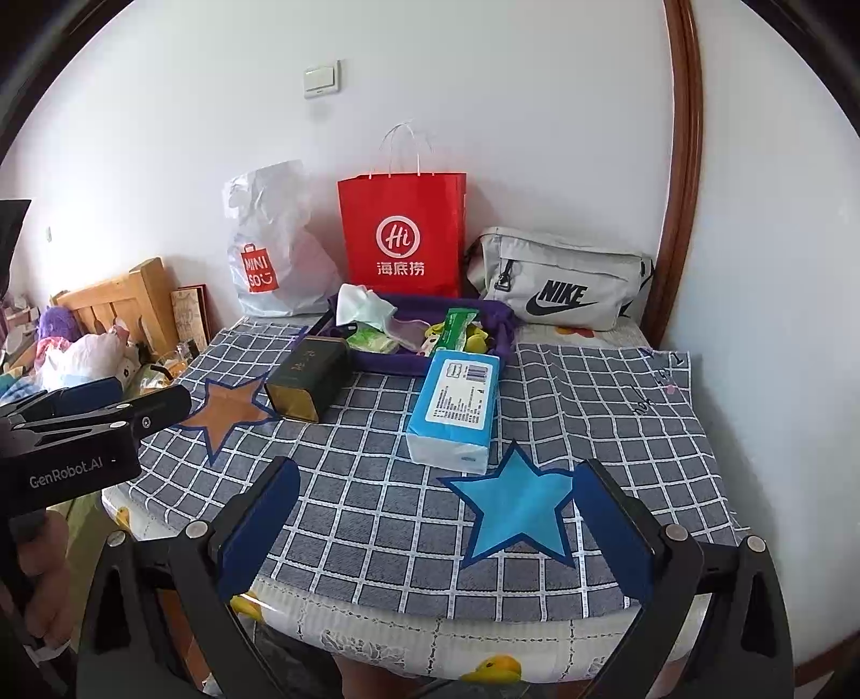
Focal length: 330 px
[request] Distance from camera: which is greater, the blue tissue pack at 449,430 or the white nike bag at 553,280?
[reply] The white nike bag.
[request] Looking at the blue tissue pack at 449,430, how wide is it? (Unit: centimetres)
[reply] 8.9 centimetres.
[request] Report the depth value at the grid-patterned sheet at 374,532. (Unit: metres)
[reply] 0.305 metres.
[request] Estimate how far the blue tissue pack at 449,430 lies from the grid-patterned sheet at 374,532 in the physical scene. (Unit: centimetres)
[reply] 13.4 centimetres.
